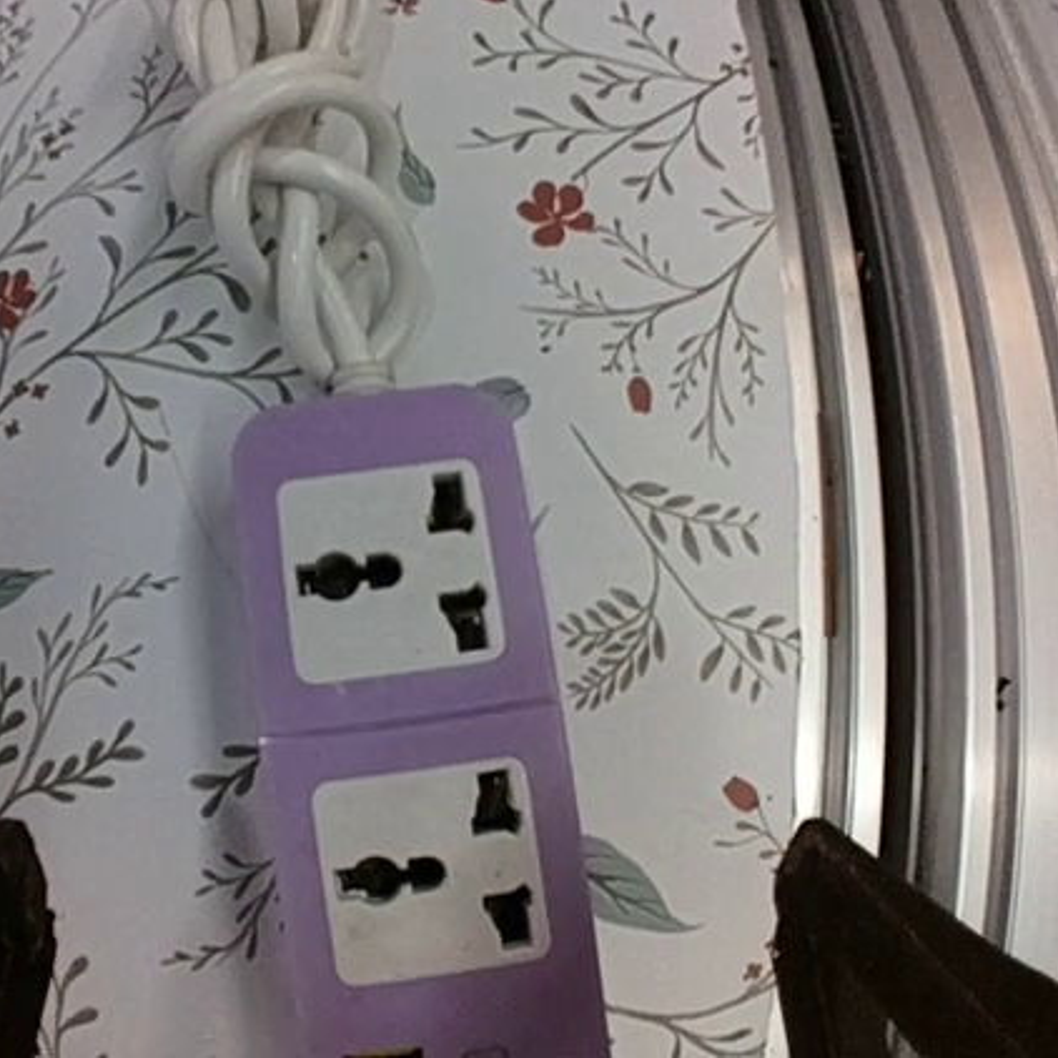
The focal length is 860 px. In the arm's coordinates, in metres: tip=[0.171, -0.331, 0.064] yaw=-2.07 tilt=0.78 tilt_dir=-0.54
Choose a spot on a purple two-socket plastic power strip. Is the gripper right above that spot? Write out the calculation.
Purple two-socket plastic power strip: pixel (329, 733)
Spot straight below the gripper: (403, 853)
Error right in the image ~ -0.012 m
Error up in the image ~ 0.020 m
Image right, in the arm's axes = (cos(yaw), sin(yaw)) = (cos(-2.07), sin(-2.07)) = (-0.479, -0.878)
Image up, in the arm's axes = (-sin(yaw), cos(yaw)) = (0.878, -0.479)
Move = error right * image right + error up * image up = -0.012 * (-0.479, -0.878) + 0.020 * (0.878, -0.479) = (0.023, 0.001) m
Target = tip + move = (0.171, -0.331) + (0.023, 0.001) = (0.194, -0.330) m
Distance to move = sqrt(0.023**2 + 0.001**2) = 0.023 m
Lined up (within 0.02 m)? 0.023 >= 0.02, so no
